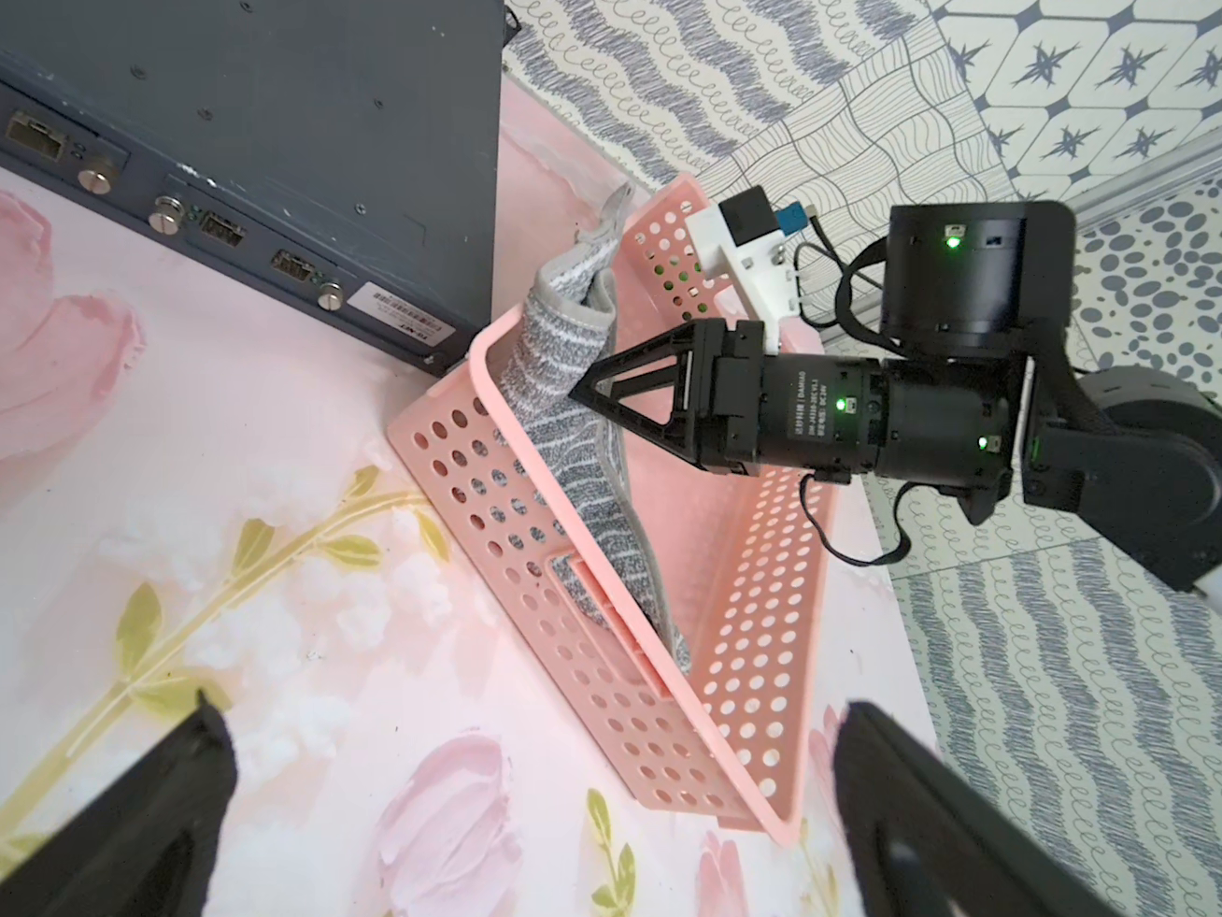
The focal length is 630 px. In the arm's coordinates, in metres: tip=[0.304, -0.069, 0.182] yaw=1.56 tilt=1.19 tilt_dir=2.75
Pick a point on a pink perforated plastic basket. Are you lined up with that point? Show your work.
Pink perforated plastic basket: at (704, 738)
Where the gripper would land if it went straight down: (168, 780)
Offset right in the image ≈ 0.182 m
Offset up in the image ≈ 0.016 m
Image right, in the arm's axes = (cos(yaw), sin(yaw)) = (cos(1.56), sin(1.56)) = (0.011, 1.000)
Image up, in the arm's axes = (-sin(yaw), cos(yaw)) = (-1.000, 0.011)
Move = offset right × image right + offset up × image up = 0.182 × (0.011, 1.000) + 0.016 × (-1.000, 0.011) = (-0.014, 0.182) m
New position = tip + move = (0.304, -0.069) + (-0.014, 0.182) = (0.290, 0.113) m
Length of the move = √((-0.014)² + 0.182²) = 0.183 m
Lined up (within 0.02 m)? 0.183 ≥ 0.02, so no
